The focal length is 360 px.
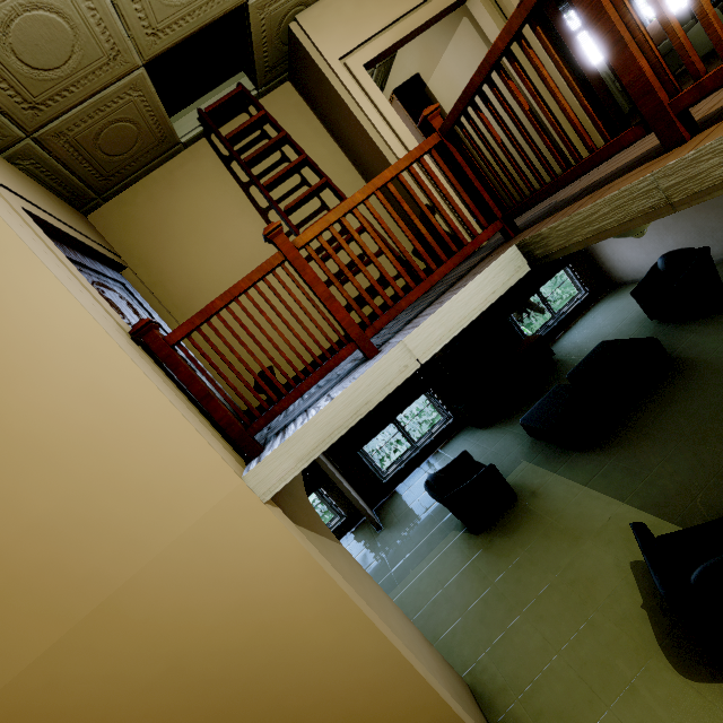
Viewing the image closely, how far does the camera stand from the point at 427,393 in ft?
24.7

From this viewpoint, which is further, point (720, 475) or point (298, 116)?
point (298, 116)

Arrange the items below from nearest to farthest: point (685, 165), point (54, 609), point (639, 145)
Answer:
point (685, 165) < point (54, 609) < point (639, 145)

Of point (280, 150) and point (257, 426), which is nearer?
point (257, 426)

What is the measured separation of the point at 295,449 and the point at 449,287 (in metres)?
1.68

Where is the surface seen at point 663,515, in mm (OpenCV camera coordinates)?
(2859, 1459, 3420)

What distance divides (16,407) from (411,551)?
201 inches

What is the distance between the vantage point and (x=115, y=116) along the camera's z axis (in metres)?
3.00

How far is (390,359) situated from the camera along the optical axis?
7.29 ft

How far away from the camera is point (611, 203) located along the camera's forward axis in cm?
169

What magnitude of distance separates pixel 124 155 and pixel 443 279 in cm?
325

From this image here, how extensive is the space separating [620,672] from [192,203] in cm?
566

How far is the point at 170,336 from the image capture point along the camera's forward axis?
2.22 metres

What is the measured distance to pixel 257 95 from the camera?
3.96 m

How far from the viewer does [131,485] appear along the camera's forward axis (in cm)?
194

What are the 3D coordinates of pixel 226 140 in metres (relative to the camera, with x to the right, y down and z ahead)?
(-1.35, -2.21, 3.62)

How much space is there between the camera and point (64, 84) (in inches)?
99.0

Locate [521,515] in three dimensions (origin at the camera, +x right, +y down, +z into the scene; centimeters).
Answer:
(203, 195, 458)

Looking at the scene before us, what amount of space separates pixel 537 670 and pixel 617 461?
7.96ft

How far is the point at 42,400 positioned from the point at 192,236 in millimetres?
2589

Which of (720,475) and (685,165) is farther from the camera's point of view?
(720,475)

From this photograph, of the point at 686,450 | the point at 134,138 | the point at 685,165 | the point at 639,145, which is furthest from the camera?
the point at 686,450

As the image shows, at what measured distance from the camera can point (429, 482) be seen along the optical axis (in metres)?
5.05
